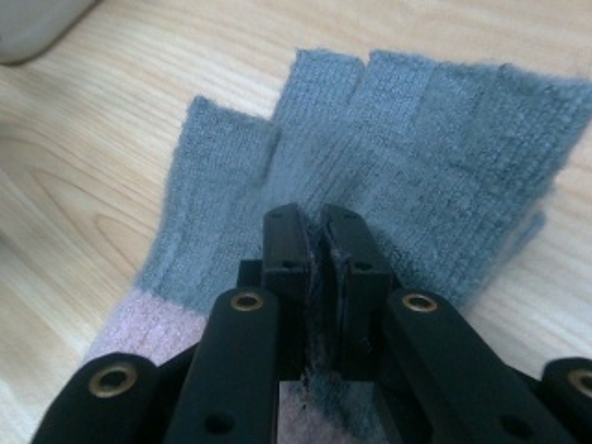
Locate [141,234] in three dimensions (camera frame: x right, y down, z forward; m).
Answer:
(-0.068, 0.005, 0.173)

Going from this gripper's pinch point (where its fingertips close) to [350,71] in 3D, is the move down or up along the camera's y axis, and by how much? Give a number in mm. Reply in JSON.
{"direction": "up", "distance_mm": 50}

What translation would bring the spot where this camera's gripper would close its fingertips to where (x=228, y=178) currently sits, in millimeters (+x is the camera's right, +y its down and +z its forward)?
(-21, -19, 2)

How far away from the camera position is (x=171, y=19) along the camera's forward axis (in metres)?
0.23

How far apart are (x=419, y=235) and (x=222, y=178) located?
56 mm

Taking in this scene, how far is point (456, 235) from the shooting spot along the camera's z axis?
0.10m

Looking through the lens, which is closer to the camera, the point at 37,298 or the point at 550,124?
the point at 550,124

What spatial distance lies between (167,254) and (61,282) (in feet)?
0.26

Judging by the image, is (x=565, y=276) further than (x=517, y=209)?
Yes

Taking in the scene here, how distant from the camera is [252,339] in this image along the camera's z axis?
0.194 ft

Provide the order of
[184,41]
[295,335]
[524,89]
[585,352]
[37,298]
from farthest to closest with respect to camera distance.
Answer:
[184,41] → [37,298] → [585,352] → [524,89] → [295,335]

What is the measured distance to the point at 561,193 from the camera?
163 millimetres

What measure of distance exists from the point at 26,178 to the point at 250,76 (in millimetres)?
124

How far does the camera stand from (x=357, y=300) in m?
0.07

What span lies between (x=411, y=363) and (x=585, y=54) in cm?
19.9

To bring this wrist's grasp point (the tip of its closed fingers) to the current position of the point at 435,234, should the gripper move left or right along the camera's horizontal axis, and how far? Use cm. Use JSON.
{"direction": "right", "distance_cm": 3.2}

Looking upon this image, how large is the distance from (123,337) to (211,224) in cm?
5.0

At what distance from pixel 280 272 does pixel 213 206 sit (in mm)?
48

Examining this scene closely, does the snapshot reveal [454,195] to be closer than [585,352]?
Yes

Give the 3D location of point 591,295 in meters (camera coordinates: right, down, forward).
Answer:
(0.103, 0.026, 0.147)

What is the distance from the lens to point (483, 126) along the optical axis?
10.0 centimetres

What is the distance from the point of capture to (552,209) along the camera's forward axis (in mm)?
161

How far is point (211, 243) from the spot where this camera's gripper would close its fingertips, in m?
0.03

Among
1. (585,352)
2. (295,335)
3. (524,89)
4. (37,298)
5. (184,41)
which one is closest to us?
(295,335)

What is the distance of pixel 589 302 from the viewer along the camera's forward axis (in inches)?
5.72

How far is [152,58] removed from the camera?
21.9 cm

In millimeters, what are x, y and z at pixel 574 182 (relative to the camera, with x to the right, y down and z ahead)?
(109, -16, 165)
